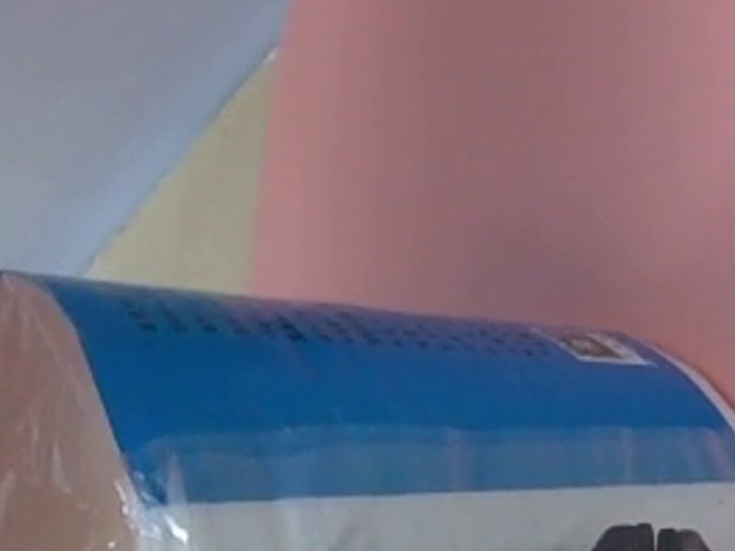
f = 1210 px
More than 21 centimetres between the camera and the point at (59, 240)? yep
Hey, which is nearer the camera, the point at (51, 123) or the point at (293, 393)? the point at (293, 393)
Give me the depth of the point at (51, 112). about 41.0 centimetres
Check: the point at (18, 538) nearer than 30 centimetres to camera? yep
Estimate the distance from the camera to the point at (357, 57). about 29.1 centimetres
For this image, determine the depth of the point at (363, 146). about 28.7 centimetres
